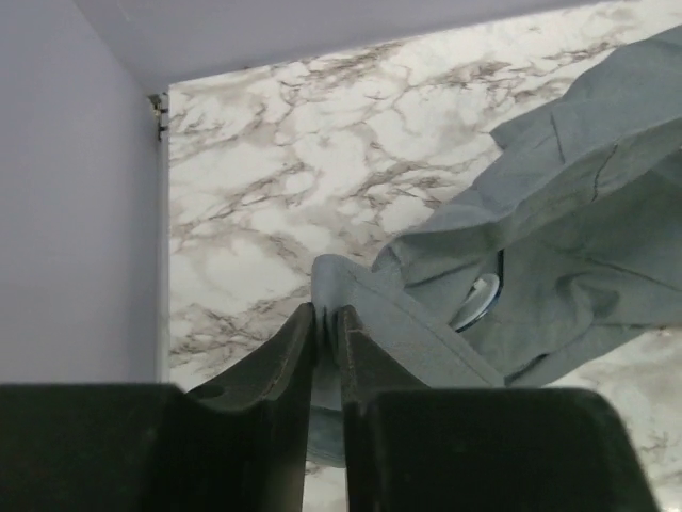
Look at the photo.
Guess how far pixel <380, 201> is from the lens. Approx. 464 mm.
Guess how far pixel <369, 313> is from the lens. Approx. 159 mm.
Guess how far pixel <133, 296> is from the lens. Approx. 440 mm.
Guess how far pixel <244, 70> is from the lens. Approx. 551 mm.
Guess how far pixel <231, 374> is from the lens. Approx. 85 mm.
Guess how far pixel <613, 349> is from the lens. Approx. 379 mm.
